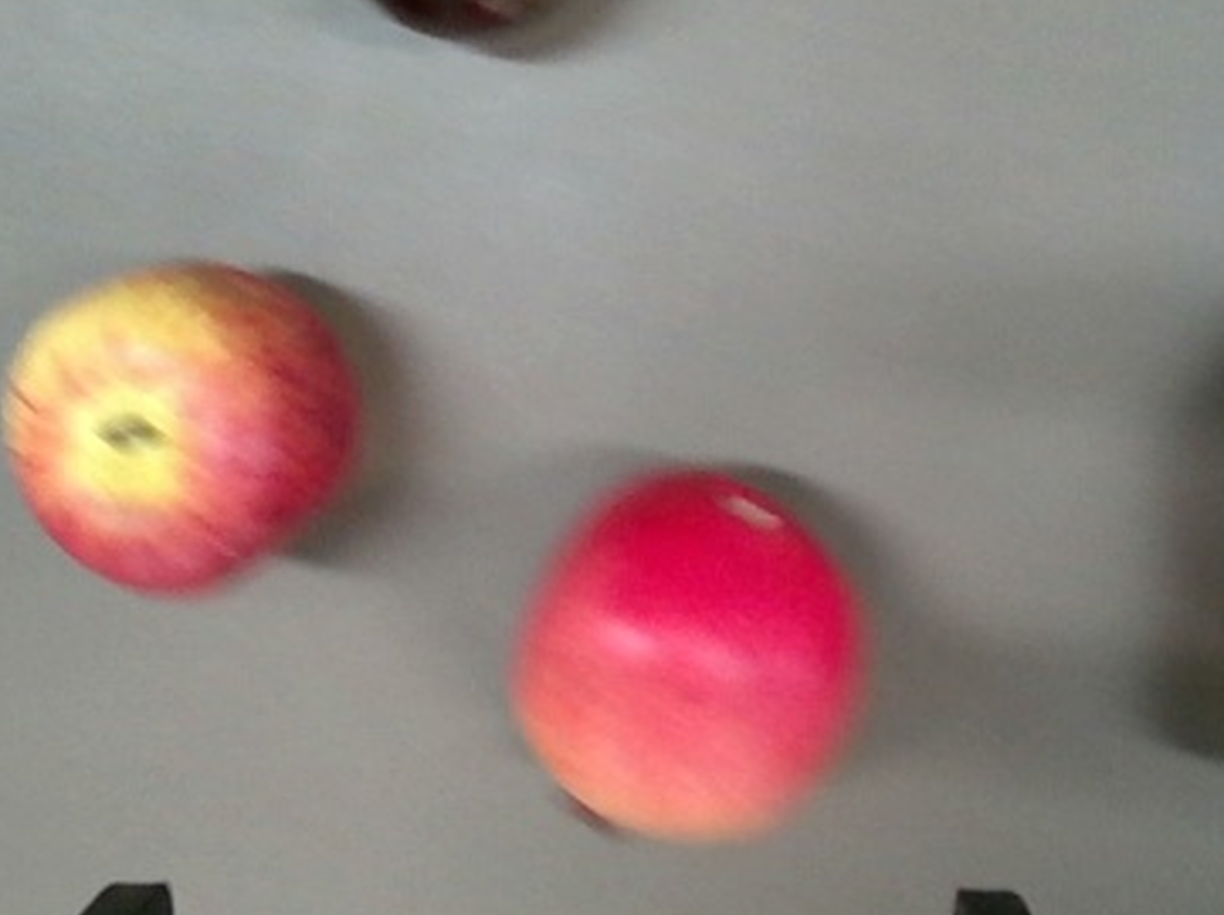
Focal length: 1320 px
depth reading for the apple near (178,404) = 276 mm
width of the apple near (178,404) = 74 mm
